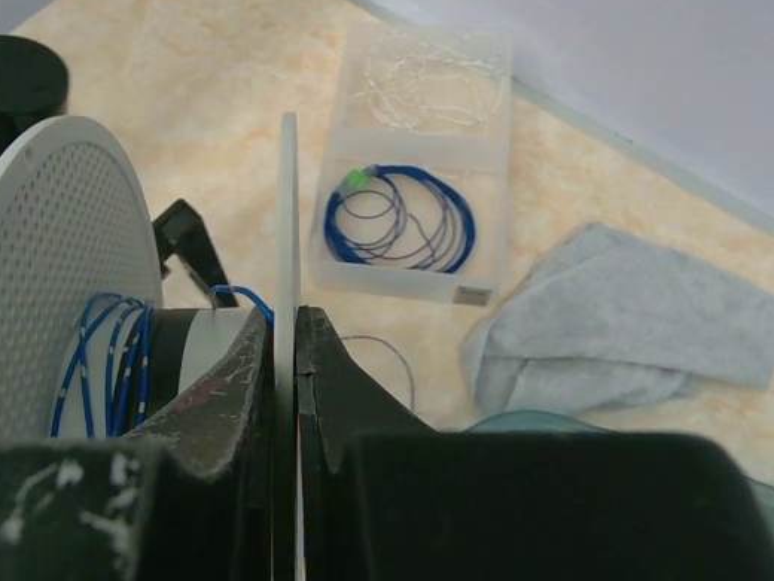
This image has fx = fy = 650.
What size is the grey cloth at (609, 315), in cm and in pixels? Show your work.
Actual size ~ 27.4 cm
Endpoints: (472, 332), (773, 295)
Apparent size = sqrt((773 - 472)**2 + (332 - 295)**2) = 303 px
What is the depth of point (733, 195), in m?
0.623
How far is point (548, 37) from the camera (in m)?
0.667
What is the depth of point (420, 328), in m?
0.582
